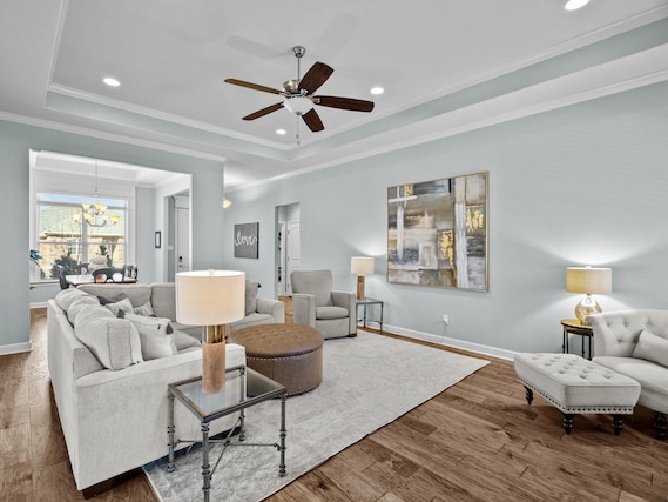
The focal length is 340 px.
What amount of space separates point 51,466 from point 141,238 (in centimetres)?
743

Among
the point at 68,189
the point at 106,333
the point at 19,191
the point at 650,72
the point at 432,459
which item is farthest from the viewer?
the point at 68,189

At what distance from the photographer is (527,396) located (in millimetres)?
2886

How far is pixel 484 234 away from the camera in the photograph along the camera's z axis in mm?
4240

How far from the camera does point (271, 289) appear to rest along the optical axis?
7.56 m

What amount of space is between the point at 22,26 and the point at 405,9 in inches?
107

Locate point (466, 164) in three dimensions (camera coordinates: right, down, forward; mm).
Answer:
(1670, -1099, 4406)

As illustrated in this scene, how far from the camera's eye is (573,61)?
3.08 metres

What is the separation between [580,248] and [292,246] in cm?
614

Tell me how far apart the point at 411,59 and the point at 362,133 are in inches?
64.7

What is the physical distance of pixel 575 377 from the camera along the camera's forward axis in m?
2.45

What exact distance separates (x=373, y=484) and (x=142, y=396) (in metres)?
1.34

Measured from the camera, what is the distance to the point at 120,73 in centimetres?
339

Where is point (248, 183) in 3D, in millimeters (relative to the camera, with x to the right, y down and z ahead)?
(-2010, -1558, 7918)

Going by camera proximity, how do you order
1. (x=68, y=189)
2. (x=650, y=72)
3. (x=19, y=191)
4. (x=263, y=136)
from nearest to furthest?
(x=650, y=72) → (x=19, y=191) → (x=263, y=136) → (x=68, y=189)

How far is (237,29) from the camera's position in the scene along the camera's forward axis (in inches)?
109

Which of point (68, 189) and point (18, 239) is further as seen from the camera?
point (68, 189)

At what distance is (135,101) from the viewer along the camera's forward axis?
406 centimetres

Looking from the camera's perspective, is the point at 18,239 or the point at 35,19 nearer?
the point at 35,19

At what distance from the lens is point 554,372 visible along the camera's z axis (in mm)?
2556

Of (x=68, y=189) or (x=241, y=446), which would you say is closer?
(x=241, y=446)

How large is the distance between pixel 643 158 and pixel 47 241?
9.98 meters

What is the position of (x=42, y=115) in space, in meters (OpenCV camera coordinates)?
(-3.36, -1.55, 3.83)
